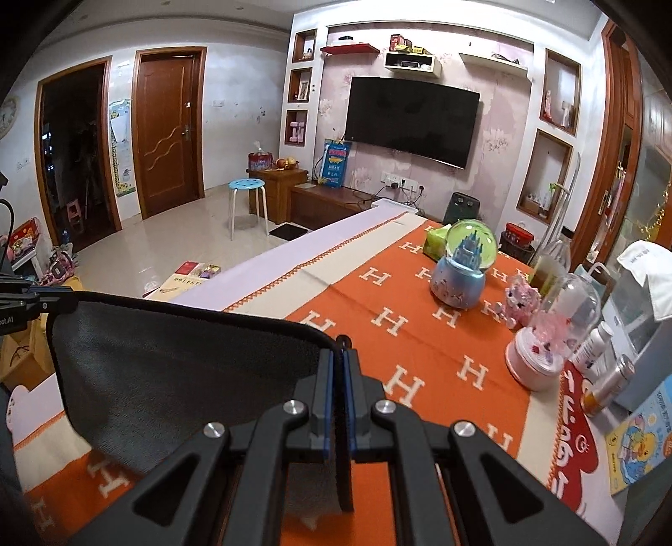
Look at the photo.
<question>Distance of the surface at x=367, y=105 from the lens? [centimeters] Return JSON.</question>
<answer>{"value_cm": 175.3}</answer>
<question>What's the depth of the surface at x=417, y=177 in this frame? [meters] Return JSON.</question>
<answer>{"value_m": 1.893}</answer>
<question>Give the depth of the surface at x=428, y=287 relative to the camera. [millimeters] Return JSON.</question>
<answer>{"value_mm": 472}</answer>
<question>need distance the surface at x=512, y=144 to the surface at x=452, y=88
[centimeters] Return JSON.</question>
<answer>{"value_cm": 59.6}</answer>
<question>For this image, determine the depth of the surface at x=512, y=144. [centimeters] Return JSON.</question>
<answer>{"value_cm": 130.4}</answer>
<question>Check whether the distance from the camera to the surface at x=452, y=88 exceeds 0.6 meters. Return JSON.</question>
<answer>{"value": true}</answer>
